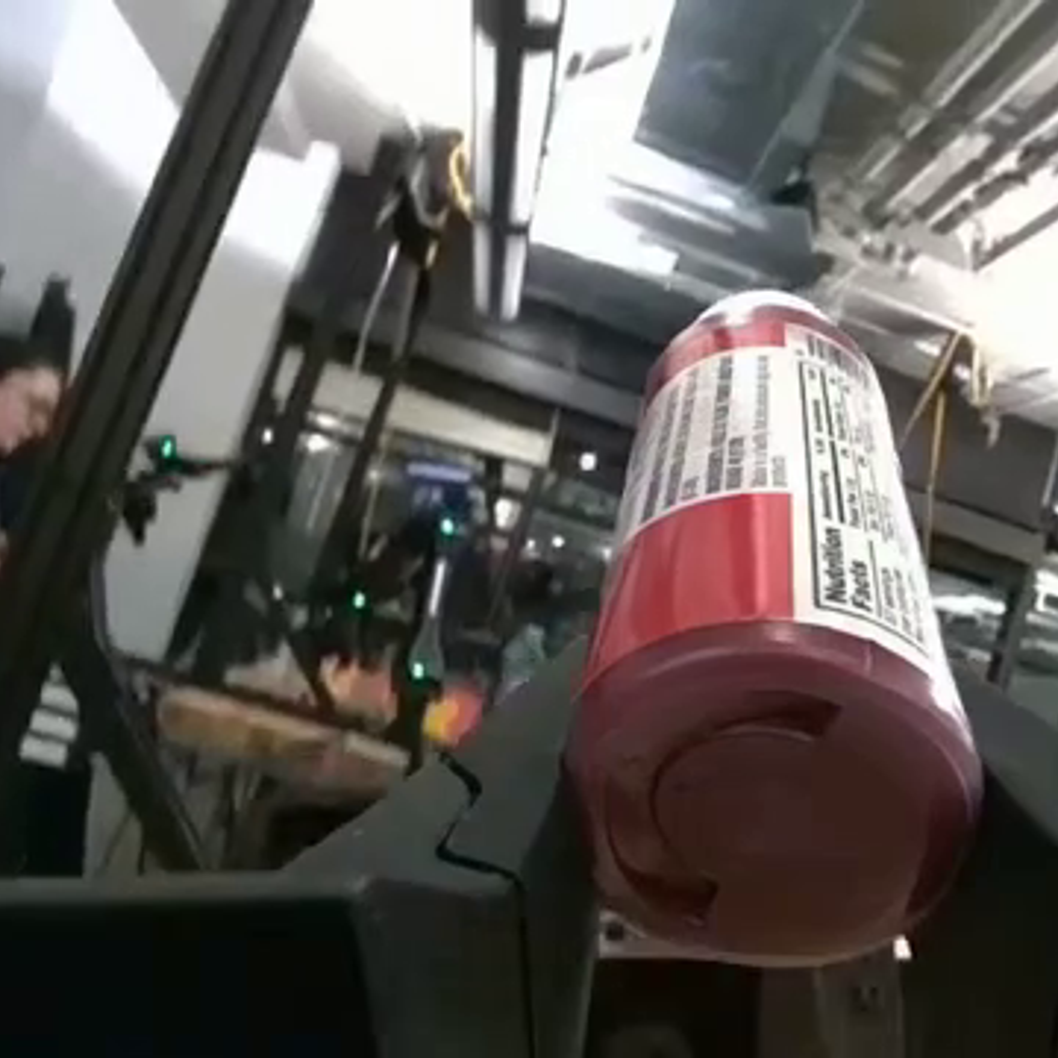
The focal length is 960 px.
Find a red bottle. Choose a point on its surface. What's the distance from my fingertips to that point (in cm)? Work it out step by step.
Where the fingertips would meet: pixel (757, 684), depth ≈ 10.9 cm
Red bottle: pixel (777, 677), depth ≈ 7.4 cm
Ahead = object depth − fingertip depth = 7.4 − 10.9 = -3.5 cm
Right of the fingertips ≈ -0.2 cm
Down from the fingertips ≈ -0.6 cm
Total distance = √(ahead² + right² + down²) = √((-3.5)² + (-0.2)² + (-0.6)²) = 3.6 cm
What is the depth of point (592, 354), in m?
4.442
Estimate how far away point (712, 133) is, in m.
3.391
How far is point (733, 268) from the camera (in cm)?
408.4
